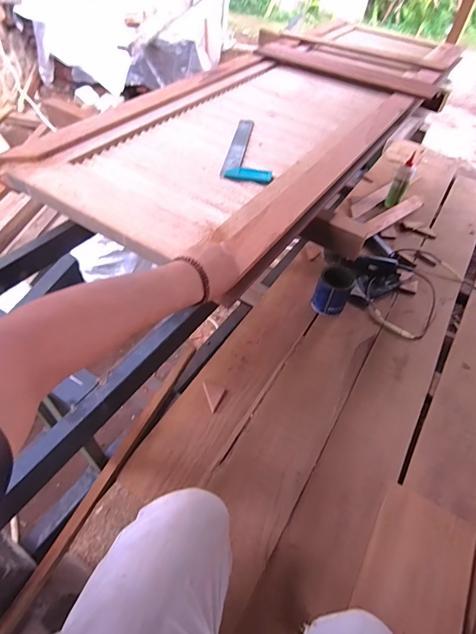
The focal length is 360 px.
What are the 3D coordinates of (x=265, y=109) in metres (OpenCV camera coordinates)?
(0.077, -0.573, 1.003)

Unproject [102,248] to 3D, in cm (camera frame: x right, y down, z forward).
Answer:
(-59.6, -30.0, 159.6)

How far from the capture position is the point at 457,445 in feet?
3.040

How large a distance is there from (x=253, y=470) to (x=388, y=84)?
3.854 ft

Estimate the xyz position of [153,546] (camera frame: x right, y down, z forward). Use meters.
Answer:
(-0.116, 0.318, 0.503)

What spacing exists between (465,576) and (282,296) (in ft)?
2.707

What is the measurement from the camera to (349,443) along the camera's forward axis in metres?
0.911

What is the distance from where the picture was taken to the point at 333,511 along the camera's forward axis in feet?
2.661

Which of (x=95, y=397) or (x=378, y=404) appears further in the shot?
(x=378, y=404)

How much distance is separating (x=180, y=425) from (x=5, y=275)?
0.518 m

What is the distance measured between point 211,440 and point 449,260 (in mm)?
1085

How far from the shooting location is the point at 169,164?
2.621 feet

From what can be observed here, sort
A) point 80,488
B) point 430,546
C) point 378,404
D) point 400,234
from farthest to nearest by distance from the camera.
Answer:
point 400,234
point 378,404
point 80,488
point 430,546

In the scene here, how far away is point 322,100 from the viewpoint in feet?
3.429

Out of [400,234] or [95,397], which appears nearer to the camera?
[95,397]

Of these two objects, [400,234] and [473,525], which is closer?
[473,525]

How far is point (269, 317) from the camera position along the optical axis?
3.797ft

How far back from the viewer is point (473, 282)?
126.9 cm

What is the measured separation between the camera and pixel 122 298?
361 mm

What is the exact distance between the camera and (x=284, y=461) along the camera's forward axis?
2.878 feet

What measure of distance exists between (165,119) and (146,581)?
0.963 metres

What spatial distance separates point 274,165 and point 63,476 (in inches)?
54.72

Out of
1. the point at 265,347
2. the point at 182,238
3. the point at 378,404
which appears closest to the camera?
the point at 182,238
